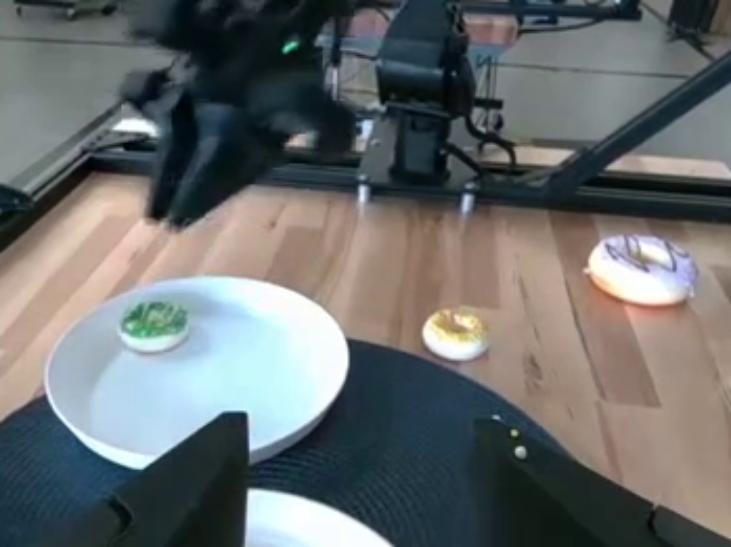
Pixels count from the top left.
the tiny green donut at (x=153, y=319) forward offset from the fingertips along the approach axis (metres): 0.366
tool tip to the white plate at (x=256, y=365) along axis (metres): 0.336
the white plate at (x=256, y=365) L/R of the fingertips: left
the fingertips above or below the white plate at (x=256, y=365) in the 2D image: below
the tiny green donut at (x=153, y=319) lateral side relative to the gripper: left
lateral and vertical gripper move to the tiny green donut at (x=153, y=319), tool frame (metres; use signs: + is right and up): [-0.124, -0.102]
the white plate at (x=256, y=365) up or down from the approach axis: down
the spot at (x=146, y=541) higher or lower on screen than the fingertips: lower
